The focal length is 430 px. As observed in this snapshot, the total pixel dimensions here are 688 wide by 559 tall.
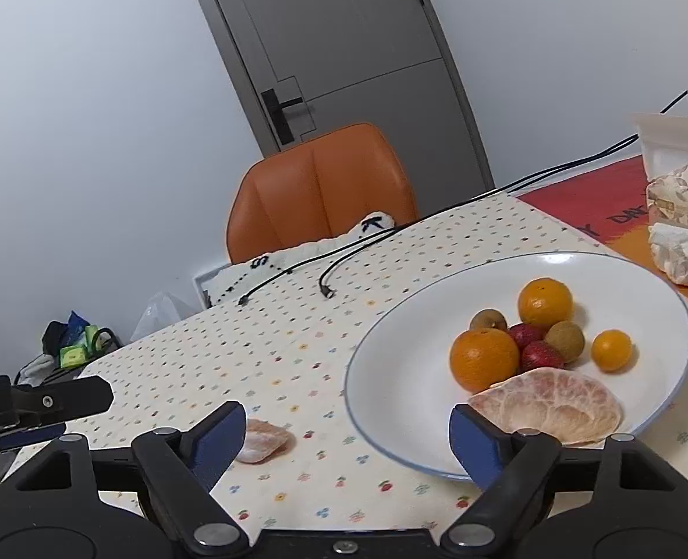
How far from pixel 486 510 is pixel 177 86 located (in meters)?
1.871

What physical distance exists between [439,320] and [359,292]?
0.536 feet

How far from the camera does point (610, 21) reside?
27.24 inches

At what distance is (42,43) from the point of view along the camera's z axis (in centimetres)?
140.0

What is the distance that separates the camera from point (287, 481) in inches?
9.68

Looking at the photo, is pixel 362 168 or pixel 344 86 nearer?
pixel 362 168

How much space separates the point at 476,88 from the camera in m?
1.559

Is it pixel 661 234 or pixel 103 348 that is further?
pixel 103 348

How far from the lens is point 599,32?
74.6cm

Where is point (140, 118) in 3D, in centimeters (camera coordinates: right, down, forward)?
(-84.8, -68.4, 159.9)

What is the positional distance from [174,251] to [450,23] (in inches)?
58.88

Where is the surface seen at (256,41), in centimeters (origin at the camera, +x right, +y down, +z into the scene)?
(-35.1, -96.8, 154.7)

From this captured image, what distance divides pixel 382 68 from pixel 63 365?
74.08 inches

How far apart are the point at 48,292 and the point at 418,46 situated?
6.653 ft

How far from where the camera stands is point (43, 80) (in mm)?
1460

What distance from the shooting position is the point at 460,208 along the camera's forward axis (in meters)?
0.592

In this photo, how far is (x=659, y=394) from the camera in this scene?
154 mm

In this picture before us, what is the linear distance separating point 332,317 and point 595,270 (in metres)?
0.252

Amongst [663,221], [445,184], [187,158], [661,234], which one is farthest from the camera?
[445,184]

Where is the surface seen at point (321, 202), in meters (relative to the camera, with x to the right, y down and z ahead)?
(-0.053, -0.183, 1.024)

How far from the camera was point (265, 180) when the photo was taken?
3.422 ft

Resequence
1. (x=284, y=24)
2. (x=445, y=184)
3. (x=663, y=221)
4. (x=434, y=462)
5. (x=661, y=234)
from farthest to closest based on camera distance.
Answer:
(x=445, y=184) → (x=284, y=24) → (x=663, y=221) → (x=661, y=234) → (x=434, y=462)
